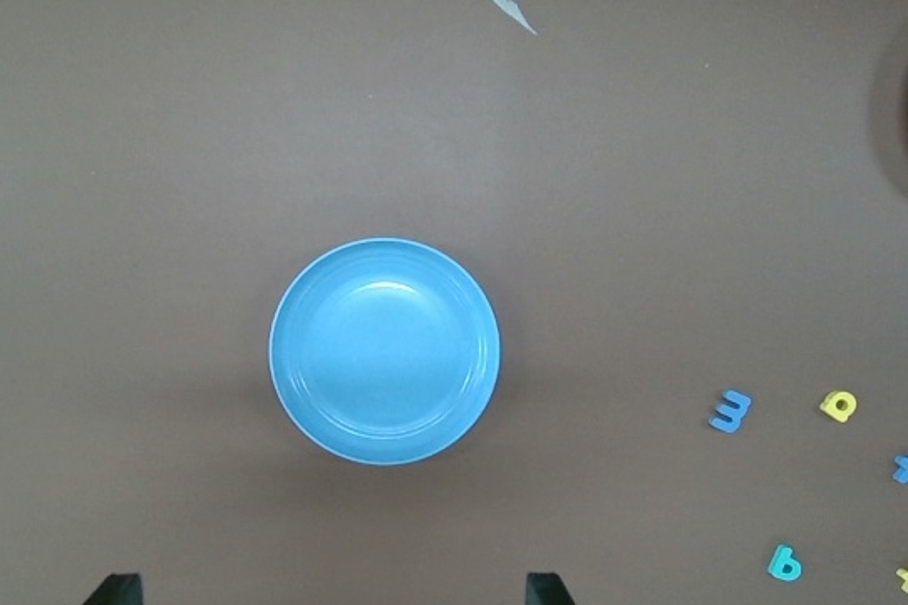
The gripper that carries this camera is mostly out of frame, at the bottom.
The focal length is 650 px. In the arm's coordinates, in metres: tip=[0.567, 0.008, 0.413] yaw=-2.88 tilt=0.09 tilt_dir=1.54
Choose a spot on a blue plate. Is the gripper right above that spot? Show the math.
Blue plate: pixel (384, 330)
Where the gripper would land: (377, 331)
Gap right in the image: about 0.006 m
Gap up in the image: about 0.000 m
Image right, in the arm's axes = (cos(yaw), sin(yaw)) = (cos(-2.88), sin(-2.88)) = (-0.966, -0.259)
Image up, in the arm's axes = (-sin(yaw), cos(yaw)) = (0.259, -0.966)
Move = gap right * image right + gap up * image up = 0.006 * (-0.966, -0.259) + 0.000 * (0.259, -0.966) = (-0.006, -0.002) m
Goal = tip + move = (0.567, 0.008) + (-0.006, -0.002) = (0.561, 0.006) m
Length of the move = sqrt((-0.006)^2 + (-0.002)^2) = 0.006 m
Lined up (within 0.02 m)? 0.006 < 0.02, so yes
